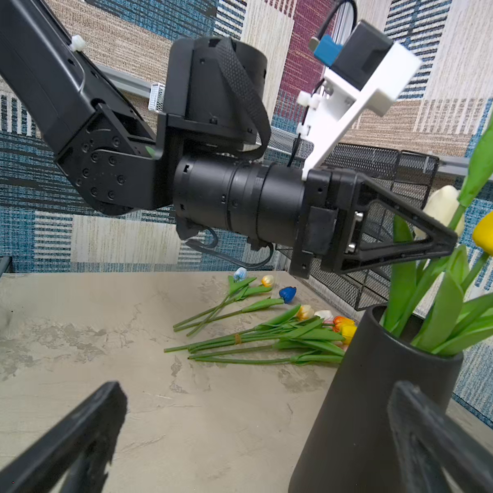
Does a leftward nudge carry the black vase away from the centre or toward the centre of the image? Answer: toward the centre
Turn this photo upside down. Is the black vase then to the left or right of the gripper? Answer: left
